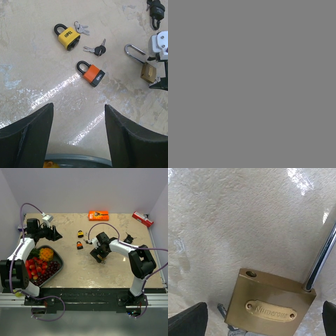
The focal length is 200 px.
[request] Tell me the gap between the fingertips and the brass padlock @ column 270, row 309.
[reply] 10 millimeters in a straight line.
